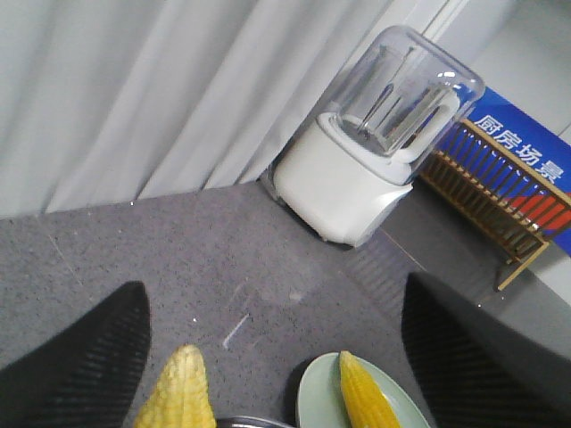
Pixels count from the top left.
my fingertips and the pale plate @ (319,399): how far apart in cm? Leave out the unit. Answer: 42.3
